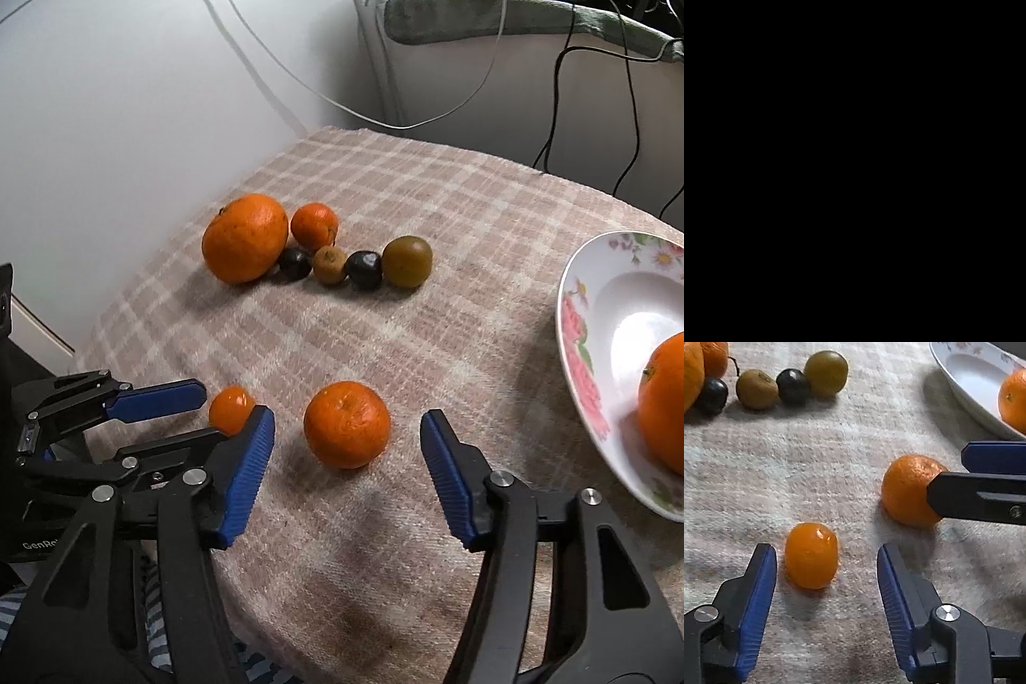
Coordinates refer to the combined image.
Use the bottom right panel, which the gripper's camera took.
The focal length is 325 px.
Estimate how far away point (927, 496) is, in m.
0.147
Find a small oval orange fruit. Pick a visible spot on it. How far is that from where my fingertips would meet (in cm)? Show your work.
Where the fingertips would meet: at (827, 553), depth ≈ 13.1 cm
Small oval orange fruit: at (811, 555), depth ≈ 12.9 cm
Ahead = object depth - fingertip depth = 12.9 - 13.1 = -0.2 cm
Right of the fingertips ≈ -0.6 cm
Down from the fingertips ≈ 0.0 cm
Straight-line distance = sqrt(ahead^2 + right^2 + down^2) = sqrt((-0.2)^2 + (-0.6)^2 + 0.0^2) = 0.6 cm
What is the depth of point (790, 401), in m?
0.214
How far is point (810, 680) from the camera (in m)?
0.109
